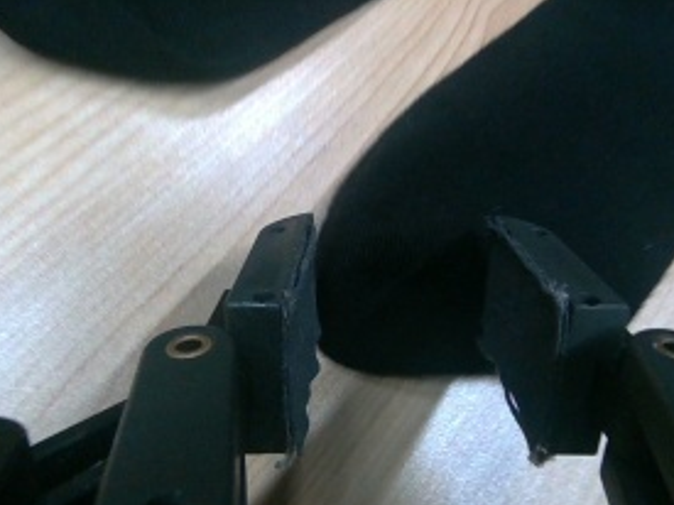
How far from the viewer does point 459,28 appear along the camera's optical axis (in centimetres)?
15.4

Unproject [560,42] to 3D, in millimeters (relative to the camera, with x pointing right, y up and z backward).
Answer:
(66, 62, -154)

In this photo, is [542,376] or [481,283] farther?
[481,283]

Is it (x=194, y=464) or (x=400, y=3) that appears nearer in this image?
(x=194, y=464)

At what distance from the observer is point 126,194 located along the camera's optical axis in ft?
0.38

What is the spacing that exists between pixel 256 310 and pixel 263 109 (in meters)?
0.07

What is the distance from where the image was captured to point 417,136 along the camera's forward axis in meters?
0.13

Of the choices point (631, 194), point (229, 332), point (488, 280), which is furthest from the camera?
point (631, 194)

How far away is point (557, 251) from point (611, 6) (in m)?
0.12

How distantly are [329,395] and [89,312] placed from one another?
50 mm

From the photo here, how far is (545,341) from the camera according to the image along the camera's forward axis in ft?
0.24

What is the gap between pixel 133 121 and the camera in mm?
123

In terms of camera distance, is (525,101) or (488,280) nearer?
(488,280)

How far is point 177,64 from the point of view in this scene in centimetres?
13.1

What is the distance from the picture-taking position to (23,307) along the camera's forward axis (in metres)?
0.10

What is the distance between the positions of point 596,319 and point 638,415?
0.042ft

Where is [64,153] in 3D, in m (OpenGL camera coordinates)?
(-0.059, 0.022, -0.117)

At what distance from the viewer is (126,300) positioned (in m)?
0.11

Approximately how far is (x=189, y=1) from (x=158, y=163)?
4.7 cm

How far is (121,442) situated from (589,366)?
0.193 feet

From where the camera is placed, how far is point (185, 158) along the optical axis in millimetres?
122

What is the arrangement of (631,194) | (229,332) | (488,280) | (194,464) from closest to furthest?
(194,464) < (229,332) < (488,280) < (631,194)

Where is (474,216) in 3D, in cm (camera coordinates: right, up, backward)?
(3.0, 0.8, -11.6)
